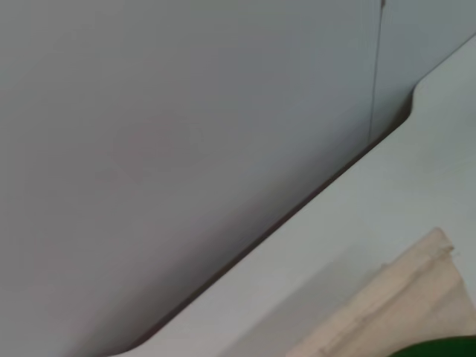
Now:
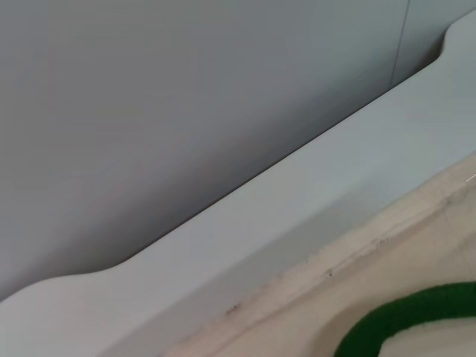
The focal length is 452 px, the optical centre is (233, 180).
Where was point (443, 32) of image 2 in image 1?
[410, 91]
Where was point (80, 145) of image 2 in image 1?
[101, 248]
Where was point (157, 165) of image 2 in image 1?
[167, 249]
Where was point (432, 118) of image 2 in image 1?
[407, 177]
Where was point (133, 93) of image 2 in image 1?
[142, 199]
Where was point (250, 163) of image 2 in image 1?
[249, 230]
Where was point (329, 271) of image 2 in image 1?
[323, 349]
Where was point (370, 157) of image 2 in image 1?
[355, 219]
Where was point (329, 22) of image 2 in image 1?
[305, 108]
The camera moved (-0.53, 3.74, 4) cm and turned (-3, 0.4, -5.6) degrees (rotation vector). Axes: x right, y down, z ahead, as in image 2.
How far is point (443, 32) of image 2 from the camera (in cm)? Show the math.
Match in image 1: (410, 91)
Lens distortion: small
Corrected for the turn = (410, 91) rotated by (3, -0.4, 5.6) degrees = (417, 84)
Parallax in y = 84 - 32 = 52 px
Pixels from centre = 84 - 180 = -96 px
Depth = (focal length · move down - pixels from centre · move ahead) / parallax = (452 · 3.74 - (-96) · 4) / 52 = (1690.48 - (-384)) / 52 = 2074.48 / 52 = 39.9 cm
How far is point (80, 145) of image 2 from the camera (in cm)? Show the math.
Match in image 1: (101, 248)
Lens distortion: small
Corrected for the turn = (101, 248) rotated by (3, -0.4, 5.6) degrees = (94, 211)
Parallax in y = 211 - 145 = 66 px
Pixels from centre = 211 - 180 = 31 px
Depth = (focal length · move down - pixels from centre · move ahead) / parallax = (452 · 3.74 - 31 · 4) / 66 = (1690.48 - 124) / 66 = 1566.48 / 66 = 23.7 cm
